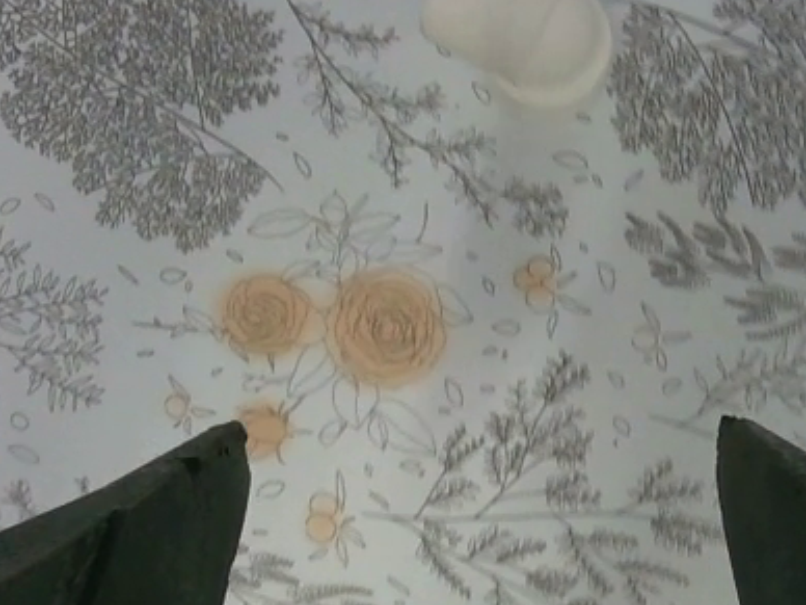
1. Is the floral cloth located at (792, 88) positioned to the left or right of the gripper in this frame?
right
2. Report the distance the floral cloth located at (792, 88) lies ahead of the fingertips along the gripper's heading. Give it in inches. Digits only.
5.7
